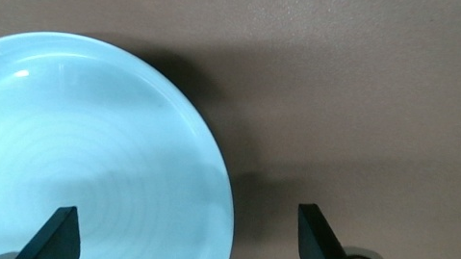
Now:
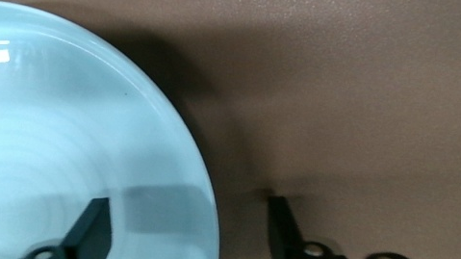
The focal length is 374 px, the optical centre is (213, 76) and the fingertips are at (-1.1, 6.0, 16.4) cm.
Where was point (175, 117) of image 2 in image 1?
[200, 123]
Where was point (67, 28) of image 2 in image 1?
[114, 52]
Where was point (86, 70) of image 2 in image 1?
[128, 85]
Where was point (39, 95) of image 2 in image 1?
[89, 105]
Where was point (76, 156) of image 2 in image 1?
[117, 153]
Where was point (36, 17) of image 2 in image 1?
[90, 45]
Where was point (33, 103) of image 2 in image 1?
[84, 111]
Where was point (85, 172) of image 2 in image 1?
[123, 166]
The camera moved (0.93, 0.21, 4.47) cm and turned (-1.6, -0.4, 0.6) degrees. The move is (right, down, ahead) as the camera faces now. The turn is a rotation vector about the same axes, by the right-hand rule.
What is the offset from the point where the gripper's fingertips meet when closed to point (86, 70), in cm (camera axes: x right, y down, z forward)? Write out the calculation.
Match in image 1: (128, 85)
Lens distortion: small
Corrected for the turn = (128, 85) rotated by (1.6, 0.4, -0.6) degrees = (131, 75)
Parallax in x = 131 - 86 = 45 px
Pixels from centre = 131 - 213 = -82 px
Depth = (focal length * move right - pixels from centre * move ahead) / parallax = (374 * 0.93 - (-82) * 4.47) / 45 = (347.82 - (-366.54)) / 45 = 714.36 / 45 = 15.9 cm
Right of the camera = (x - centre x) * depth / focal length = (86 - 213) * 15.9 / 374 = -5.4 cm
Down from the camera = (y - centre y) * depth / focal length = (70 - 76) * 15.9 / 374 = -0.3 cm
From the fingertips = (right, down, depth) - fingertips = (-5.4, -0.3, 15.9) - (-1.1, 6.0, 16.4) = (-4.3, -6.3, -0.5) cm
Is that point where the fingertips would close? no
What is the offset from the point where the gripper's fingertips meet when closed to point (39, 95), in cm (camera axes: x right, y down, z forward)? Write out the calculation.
Match in image 1: (89, 105)
Lens distortion: small
Corrected for the turn = (89, 105) rotated by (1.6, 0.4, -0.6) degrees = (92, 96)
Parallax in x = 92 - 39 = 53 px
Pixels from centre = 92 - 213 = -121 px
Depth = (focal length * move right - pixels from centre * move ahead) / parallax = (374 * 0.93 - (-121) * 4.47) / 53 = (347.82 - (-540.87)) / 53 = 888.69 / 53 = 16.8 cm
Right of the camera = (x - centre x) * depth / focal length = (39 - 213) * 16.8 / 374 = -7.8 cm
Down from the camera = (y - centre y) * depth / focal length = (95 - 76) * 16.8 / 374 = 0.9 cm
From the fingertips = (right, down, depth) - fingertips = (-7.8, 0.9, 16.8) - (-1.1, 6.0, 16.4) = (-6.7, -5.1, 0.4) cm
Is that point where the fingertips would close? no
